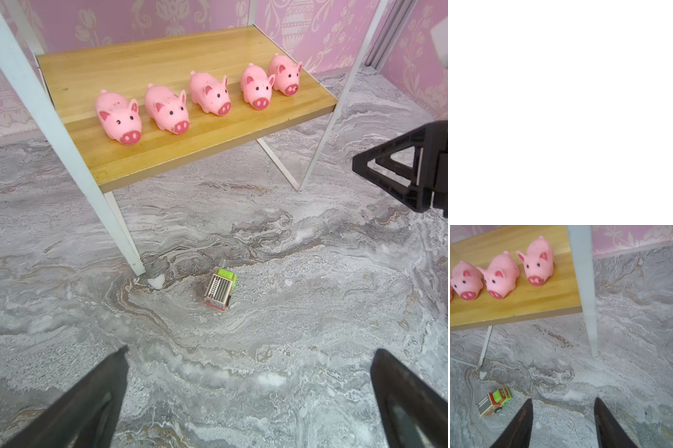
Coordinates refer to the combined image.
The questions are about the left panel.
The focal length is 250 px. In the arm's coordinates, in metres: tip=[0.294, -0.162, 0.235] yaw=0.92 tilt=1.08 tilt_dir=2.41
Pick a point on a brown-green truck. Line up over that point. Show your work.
Brown-green truck: pixel (220, 290)
Going straight down, the gripper lands at: (218, 389)
Gap right in the image ≈ -0.006 m
Gap up in the image ≈ 0.092 m
Image right, in the arm's axes = (cos(yaw), sin(yaw)) = (cos(0.92), sin(0.92)) = (0.606, 0.796)
Image up, in the arm's axes = (-sin(yaw), cos(yaw)) = (-0.796, 0.606)
Move = gap right × image right + gap up × image up = -0.006 × (0.606, 0.796) + 0.092 × (-0.796, 0.606) = (-0.077, 0.051) m
Target = tip + move = (0.294, -0.162) + (-0.077, 0.051) = (0.217, -0.111) m
Length of the move = √((-0.077)² + 0.051²) = 0.092 m
Already lined up (within 0.02 m)? 0.092 ≥ 0.02, so no
